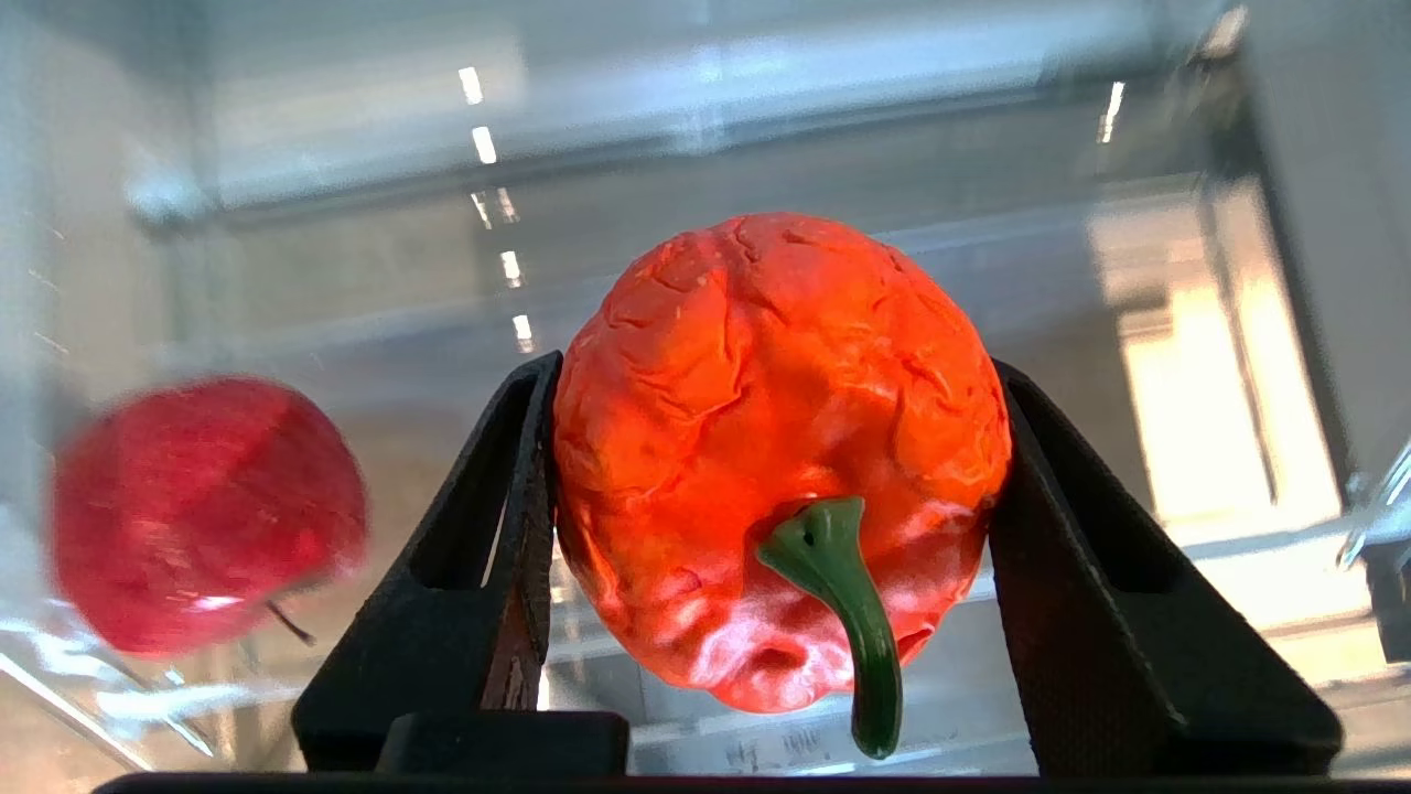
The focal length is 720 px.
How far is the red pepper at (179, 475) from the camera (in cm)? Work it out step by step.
Physical size ≈ 7.1 cm
Edge pixels: (135, 398), (261, 618)
Size in the image = √((261 - 135)² + (618 - 398)²) = 254 px
Distance = focal length × physical size / size in the image = 720 × 7.1 / 254 = 20.1 cm
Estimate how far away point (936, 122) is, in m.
0.341
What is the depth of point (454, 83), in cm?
30.2
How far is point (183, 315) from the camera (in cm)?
33.7
